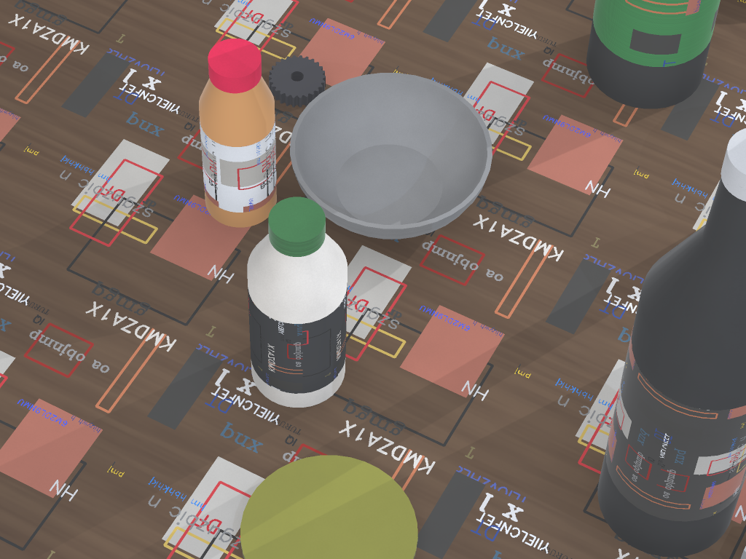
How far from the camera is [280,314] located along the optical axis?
110.0 centimetres

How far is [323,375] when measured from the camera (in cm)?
115.3

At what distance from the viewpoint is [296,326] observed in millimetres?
1106

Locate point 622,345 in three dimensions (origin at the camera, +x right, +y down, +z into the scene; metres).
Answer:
(0.146, 0.039, 1.203)

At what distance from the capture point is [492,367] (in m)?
1.192

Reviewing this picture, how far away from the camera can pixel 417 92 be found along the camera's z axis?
1.274 meters

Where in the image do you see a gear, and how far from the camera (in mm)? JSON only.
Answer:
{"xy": [292, 73], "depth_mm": 1311}

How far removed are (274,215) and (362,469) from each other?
163 millimetres

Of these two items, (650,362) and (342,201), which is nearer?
(650,362)

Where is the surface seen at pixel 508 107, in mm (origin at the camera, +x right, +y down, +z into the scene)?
(86, -110, 1309)

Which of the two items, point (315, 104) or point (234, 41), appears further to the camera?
point (315, 104)

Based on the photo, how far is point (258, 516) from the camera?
112.6cm

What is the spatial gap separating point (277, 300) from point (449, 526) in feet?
0.523

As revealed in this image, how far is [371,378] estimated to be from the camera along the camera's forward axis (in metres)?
1.186

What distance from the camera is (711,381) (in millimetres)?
980

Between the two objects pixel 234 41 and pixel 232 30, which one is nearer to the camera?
pixel 234 41

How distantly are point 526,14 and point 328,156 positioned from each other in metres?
0.185

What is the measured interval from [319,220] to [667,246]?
27.0cm
